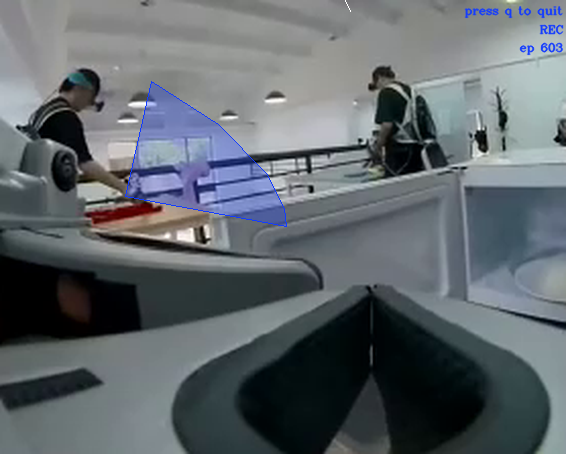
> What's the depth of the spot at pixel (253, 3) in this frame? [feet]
12.8 ft
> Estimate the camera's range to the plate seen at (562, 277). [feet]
1.1 ft
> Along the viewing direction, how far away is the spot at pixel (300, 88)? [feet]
18.1 ft
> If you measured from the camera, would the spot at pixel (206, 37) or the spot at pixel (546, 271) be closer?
the spot at pixel (546, 271)
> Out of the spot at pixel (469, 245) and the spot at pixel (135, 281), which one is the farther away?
the spot at pixel (469, 245)
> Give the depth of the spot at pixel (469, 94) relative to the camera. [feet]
13.0 ft
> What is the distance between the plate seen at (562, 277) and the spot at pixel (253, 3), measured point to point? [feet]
16.5 ft
